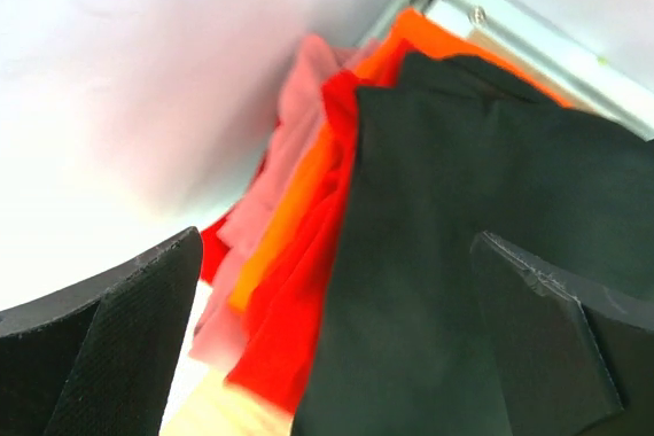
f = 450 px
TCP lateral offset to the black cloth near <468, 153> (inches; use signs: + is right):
2.1
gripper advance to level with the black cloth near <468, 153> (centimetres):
5.2
